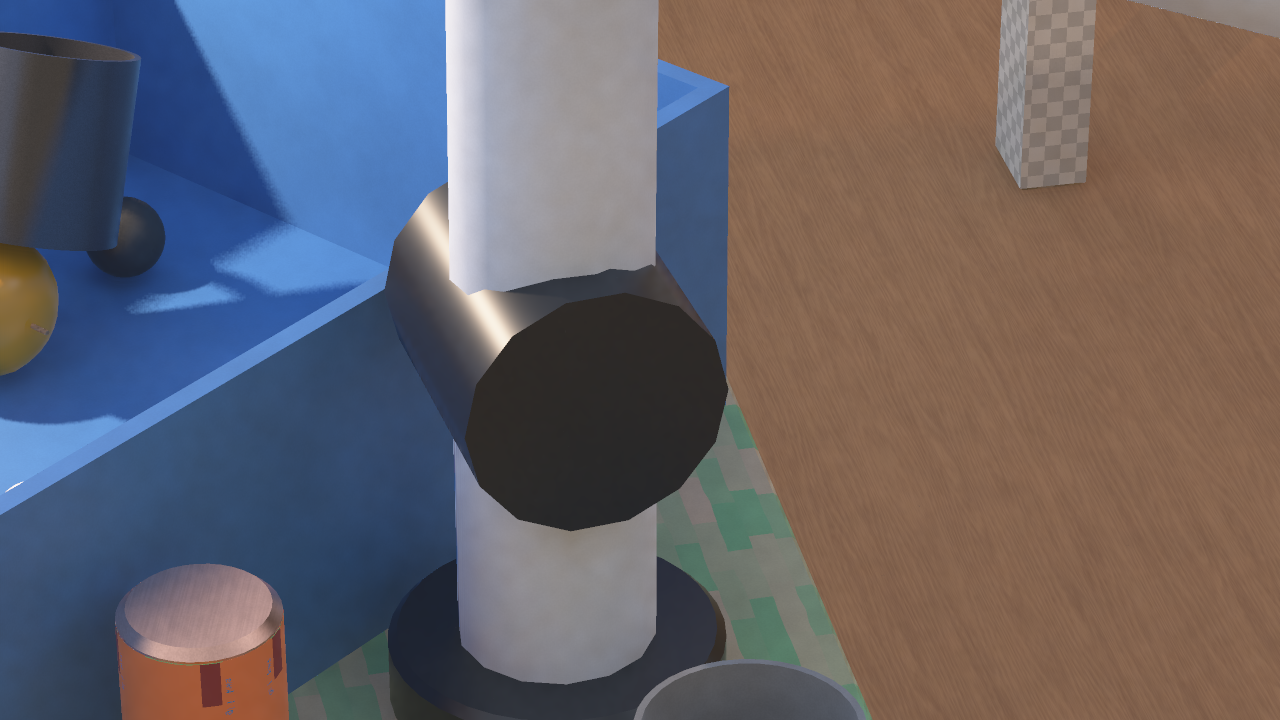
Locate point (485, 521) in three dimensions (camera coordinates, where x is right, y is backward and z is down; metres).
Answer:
(-0.063, -1.853, 0.066)

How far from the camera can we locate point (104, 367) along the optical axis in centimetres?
215.6

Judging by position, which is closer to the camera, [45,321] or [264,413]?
[264,413]

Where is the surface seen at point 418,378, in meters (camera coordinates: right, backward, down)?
(-0.095, -1.932, 0.008)

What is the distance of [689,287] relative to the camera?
6.804 ft

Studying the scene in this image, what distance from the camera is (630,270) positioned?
1794 millimetres

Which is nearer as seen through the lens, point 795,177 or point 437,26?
point 437,26

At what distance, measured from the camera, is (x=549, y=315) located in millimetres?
1764

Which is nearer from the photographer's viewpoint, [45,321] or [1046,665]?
[45,321]

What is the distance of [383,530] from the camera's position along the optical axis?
6.398 feet

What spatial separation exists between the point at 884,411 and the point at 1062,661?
361 mm

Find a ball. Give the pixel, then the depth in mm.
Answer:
(133,241), 2203 mm

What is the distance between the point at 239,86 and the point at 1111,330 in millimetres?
1581

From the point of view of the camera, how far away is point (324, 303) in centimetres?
220.6

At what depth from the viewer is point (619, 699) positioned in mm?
1873

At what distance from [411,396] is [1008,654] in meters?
1.457

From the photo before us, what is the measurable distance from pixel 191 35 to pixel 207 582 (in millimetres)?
533

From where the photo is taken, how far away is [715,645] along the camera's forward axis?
1.907 metres
